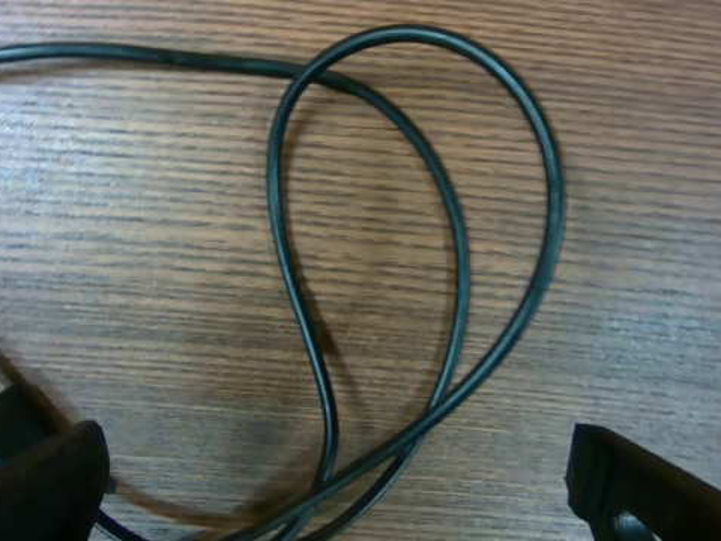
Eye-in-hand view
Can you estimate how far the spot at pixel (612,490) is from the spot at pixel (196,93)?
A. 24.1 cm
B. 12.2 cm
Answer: B
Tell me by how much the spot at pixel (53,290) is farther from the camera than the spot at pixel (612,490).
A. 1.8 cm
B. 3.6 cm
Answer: B
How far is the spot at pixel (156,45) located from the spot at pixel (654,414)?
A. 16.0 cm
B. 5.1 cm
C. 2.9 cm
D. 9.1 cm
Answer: A
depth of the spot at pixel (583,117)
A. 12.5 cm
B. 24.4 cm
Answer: A
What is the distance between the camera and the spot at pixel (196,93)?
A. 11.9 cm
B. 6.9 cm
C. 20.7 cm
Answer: A
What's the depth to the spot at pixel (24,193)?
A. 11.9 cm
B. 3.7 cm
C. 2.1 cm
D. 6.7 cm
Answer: A
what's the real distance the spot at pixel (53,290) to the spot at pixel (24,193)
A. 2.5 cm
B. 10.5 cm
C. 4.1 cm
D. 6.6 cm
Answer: A
